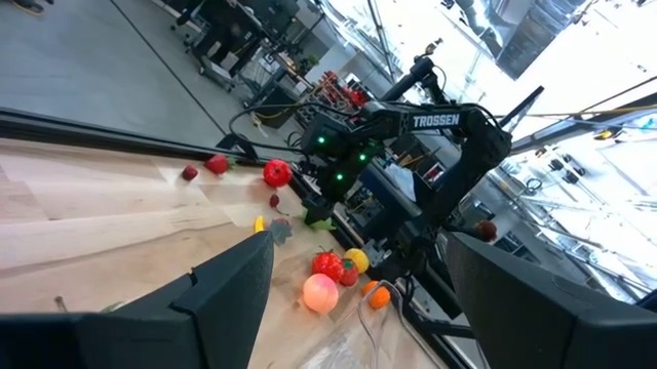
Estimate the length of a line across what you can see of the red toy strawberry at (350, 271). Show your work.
Real size ≈ 4.3 cm
Endpoints: (348, 286), (352, 261)
Size in the image = sqrt((352 - 348)^2 + (286 - 261)^2) = 25 px
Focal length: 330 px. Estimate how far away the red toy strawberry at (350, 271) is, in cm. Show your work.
Distance from the camera = focal length * real size / size in the image = 330 * 4.3 / 25 = 56.8 cm
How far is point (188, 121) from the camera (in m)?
2.359
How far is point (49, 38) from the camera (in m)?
1.910
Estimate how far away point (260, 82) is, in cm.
401.1
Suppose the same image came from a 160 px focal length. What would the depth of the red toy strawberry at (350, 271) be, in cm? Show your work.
Distance from the camera = focal length * real size / size in the image = 160 * 4.3 / 25 = 27.5 cm
